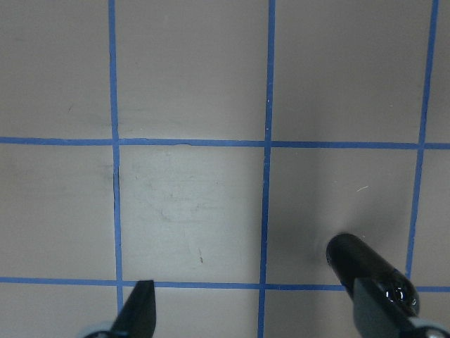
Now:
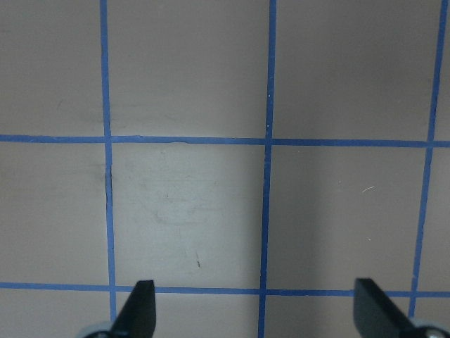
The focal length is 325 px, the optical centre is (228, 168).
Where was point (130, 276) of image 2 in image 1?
[136, 271]
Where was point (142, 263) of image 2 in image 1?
[148, 259]
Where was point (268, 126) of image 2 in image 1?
[267, 129]
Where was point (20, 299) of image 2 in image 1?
[32, 294]
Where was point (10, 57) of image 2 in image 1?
[24, 64]
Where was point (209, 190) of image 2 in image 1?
[212, 190]
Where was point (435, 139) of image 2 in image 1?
[426, 141]
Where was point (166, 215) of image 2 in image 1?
[171, 213]
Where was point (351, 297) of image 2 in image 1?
[347, 292]
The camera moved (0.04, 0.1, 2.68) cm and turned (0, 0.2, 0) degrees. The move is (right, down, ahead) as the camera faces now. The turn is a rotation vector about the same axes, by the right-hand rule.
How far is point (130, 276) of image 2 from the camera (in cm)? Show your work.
Same point in image 1: (136, 271)
Lens distortion: small
Corrected for the turn = (136, 271) rotated by (0, -0.2, 0) degrees = (135, 271)
Disparity in x = 135 − 130 = 5 px, too small to triangulate
Depth by eye ≈ 51.7 cm
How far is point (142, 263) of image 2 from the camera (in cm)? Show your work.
Same point in image 1: (148, 259)
Lens distortion: small
Corrected for the turn = (148, 259) rotated by (0, -0.2, 0) degrees = (147, 259)
Disparity in x = 147 − 142 = 5 px, too small to triangulate
Depth by eye ≈ 51.4 cm
